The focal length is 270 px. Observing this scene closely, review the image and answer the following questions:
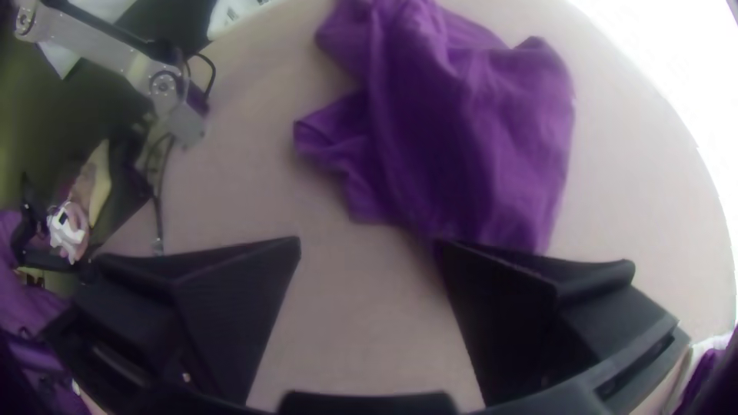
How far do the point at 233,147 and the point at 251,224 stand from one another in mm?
113

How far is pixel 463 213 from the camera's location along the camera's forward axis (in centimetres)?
17.4

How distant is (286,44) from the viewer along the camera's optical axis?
0.369m

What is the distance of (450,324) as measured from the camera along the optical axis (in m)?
0.175

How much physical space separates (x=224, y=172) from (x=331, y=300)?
0.659ft

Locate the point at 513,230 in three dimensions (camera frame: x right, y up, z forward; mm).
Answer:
(95, -36, 154)

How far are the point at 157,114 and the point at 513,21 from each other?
20.42 inches

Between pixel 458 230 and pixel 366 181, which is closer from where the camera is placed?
pixel 458 230

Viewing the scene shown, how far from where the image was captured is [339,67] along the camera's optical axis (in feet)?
1.030

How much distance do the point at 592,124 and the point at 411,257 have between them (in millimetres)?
242

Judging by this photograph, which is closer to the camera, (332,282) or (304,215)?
(332,282)

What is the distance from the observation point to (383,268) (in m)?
0.205

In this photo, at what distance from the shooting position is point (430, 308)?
184mm

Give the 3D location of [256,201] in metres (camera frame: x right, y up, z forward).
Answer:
(-0.119, -0.027, 0.259)

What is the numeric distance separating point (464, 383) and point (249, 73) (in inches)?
18.43

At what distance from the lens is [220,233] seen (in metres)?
0.254

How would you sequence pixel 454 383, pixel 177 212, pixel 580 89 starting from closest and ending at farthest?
1. pixel 454 383
2. pixel 580 89
3. pixel 177 212

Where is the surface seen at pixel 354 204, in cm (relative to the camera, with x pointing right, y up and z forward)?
(-1.3, -2.3, 22.2)

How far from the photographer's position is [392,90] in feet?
0.675

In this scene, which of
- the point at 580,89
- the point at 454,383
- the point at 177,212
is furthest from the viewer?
the point at 177,212

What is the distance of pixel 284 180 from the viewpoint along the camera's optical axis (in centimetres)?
26.1

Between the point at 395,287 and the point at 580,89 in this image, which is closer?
the point at 395,287

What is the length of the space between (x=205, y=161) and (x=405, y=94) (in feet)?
0.902
